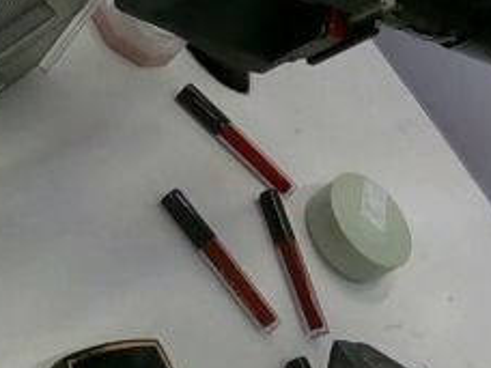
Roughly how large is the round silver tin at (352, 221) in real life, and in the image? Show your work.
True span ≈ 7.5 cm
Edge pixels: (330, 182), (385, 277)
Span in the image = √((385 − 330)² + (277 − 182)²) = 110 px
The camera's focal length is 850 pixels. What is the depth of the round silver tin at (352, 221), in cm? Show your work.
Depth = focal length × true span ÷ span in the image = 850 × 7.5 ÷ 110 = 58.0 cm
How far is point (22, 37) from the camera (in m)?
0.401
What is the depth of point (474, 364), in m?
0.623
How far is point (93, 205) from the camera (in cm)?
48.9
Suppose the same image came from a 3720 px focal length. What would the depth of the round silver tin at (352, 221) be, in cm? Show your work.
Depth = focal length × true span ÷ span in the image = 3720 × 7.5 ÷ 110 = 253.6 cm
